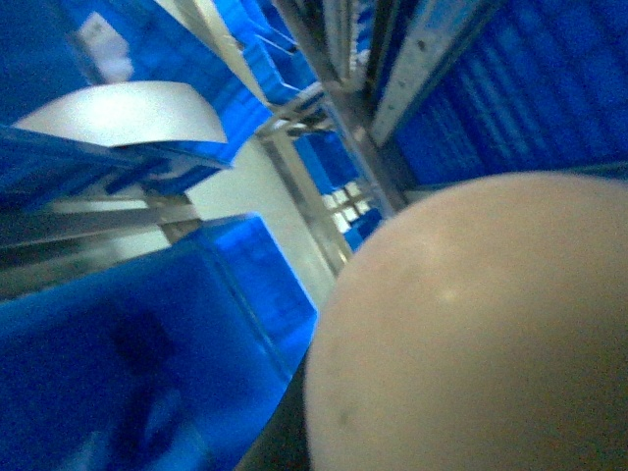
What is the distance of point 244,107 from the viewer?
2.387ft

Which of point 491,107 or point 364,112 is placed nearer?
point 491,107

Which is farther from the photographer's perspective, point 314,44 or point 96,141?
point 314,44

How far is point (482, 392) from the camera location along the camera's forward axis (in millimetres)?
55

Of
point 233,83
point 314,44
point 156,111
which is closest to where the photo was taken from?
point 156,111

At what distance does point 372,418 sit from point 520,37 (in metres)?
0.28

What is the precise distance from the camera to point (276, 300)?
83.2 cm

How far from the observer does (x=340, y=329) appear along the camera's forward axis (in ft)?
0.24

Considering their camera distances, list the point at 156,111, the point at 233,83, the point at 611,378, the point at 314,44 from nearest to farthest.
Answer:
the point at 611,378 < the point at 156,111 < the point at 233,83 < the point at 314,44

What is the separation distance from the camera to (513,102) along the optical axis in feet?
1.01

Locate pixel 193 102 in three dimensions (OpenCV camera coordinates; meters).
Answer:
(-0.189, -0.207, 0.578)

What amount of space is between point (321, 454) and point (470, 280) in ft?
0.12

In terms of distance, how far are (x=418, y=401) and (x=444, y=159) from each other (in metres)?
0.54

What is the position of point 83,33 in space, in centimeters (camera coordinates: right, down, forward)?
(-33.8, -29.7, 55.7)

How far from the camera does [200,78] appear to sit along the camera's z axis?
0.62 meters

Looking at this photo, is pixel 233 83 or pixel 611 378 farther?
pixel 233 83

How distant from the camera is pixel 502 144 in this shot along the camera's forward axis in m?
0.37

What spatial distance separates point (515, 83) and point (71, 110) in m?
0.49

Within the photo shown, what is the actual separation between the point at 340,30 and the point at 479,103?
362mm

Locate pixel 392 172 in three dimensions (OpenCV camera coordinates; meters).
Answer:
(0.144, -0.147, 0.815)

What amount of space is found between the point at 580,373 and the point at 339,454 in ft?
0.12

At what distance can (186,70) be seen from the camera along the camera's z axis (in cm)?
60.1

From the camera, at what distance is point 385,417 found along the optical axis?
60 millimetres
